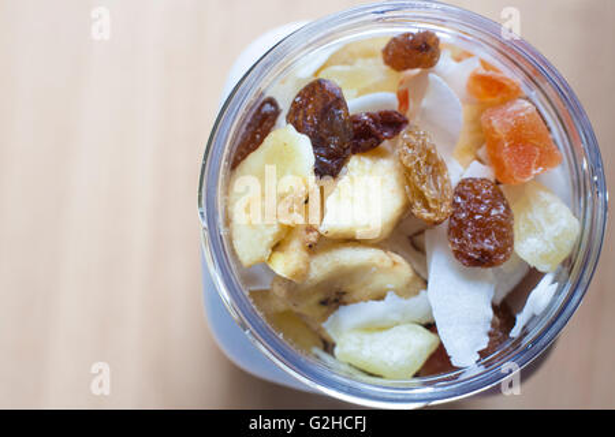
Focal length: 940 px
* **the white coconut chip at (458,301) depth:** 17.6 cm
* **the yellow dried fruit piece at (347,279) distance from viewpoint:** 17.7 cm
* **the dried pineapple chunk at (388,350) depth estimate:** 17.7 cm
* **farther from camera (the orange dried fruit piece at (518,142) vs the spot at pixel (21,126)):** the spot at pixel (21,126)
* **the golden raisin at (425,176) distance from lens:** 17.3 cm
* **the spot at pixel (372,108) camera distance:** 18.0 cm
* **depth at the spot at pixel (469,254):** 17.6 cm
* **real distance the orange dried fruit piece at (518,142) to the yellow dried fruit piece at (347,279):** 4.1 cm
